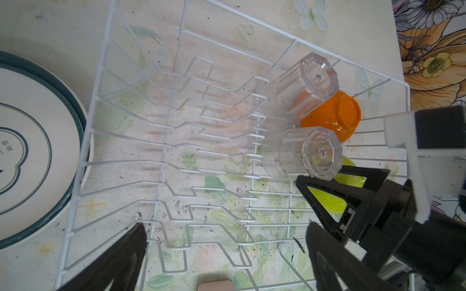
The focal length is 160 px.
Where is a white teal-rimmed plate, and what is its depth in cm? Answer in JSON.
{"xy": [42, 113], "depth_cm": 19.1}
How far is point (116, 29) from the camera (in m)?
0.249
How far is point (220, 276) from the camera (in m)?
0.271
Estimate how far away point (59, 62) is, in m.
0.223
